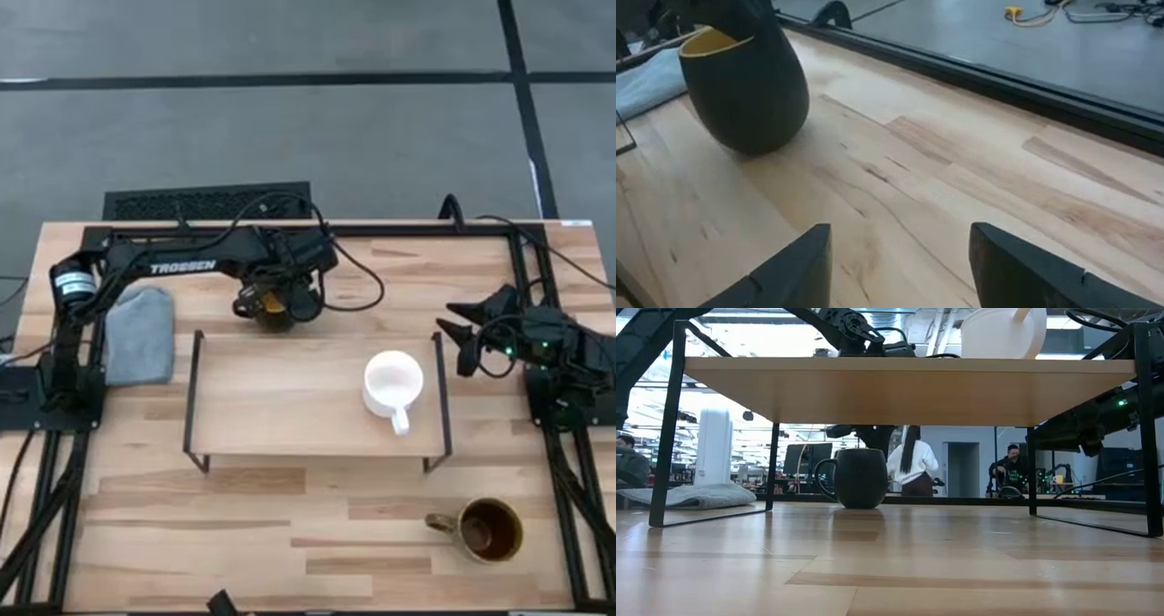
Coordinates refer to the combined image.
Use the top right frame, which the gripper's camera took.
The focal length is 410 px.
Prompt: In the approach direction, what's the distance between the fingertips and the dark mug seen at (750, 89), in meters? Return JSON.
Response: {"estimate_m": 0.249}

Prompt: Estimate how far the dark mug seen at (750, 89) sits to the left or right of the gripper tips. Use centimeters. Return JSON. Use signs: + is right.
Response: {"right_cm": -10.5}

